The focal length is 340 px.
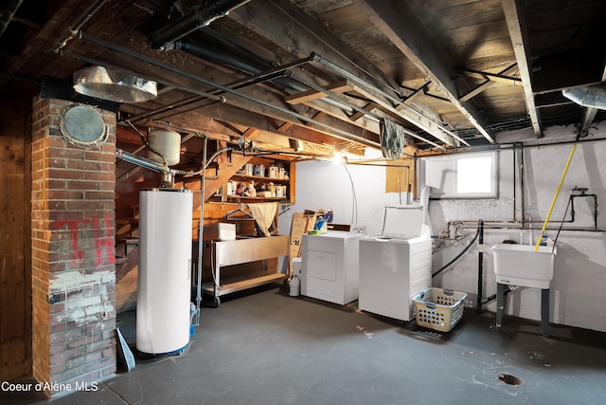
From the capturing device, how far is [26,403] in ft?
7.16

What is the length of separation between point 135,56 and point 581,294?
462 cm

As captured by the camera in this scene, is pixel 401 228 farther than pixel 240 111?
Yes

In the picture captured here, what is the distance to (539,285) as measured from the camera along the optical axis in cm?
332

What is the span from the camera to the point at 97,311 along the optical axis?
2.46 m

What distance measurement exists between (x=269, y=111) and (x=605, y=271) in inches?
151

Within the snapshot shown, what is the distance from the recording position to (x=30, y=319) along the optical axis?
2535 millimetres

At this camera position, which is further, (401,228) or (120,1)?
(401,228)

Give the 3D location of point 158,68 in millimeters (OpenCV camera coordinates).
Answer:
(-937, -866, 2195)

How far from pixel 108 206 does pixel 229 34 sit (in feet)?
5.08

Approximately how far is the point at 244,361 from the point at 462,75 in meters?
2.81

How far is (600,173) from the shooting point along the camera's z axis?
3.60 meters

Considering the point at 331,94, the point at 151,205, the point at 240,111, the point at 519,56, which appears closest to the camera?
the point at 519,56

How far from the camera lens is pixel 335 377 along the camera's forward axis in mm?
2592

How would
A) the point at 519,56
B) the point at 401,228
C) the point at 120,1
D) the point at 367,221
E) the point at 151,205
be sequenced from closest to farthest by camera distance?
the point at 120,1
the point at 519,56
the point at 151,205
the point at 401,228
the point at 367,221

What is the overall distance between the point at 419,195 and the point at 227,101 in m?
3.17

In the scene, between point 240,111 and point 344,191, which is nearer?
point 240,111

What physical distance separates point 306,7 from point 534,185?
3640 millimetres

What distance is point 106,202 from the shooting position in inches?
98.6

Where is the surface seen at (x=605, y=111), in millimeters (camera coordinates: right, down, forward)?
(3039, -913, 3400)

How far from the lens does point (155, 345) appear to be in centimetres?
281

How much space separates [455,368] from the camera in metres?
2.75

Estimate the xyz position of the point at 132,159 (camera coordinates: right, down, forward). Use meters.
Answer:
(-1.44, -0.36, 2.86)
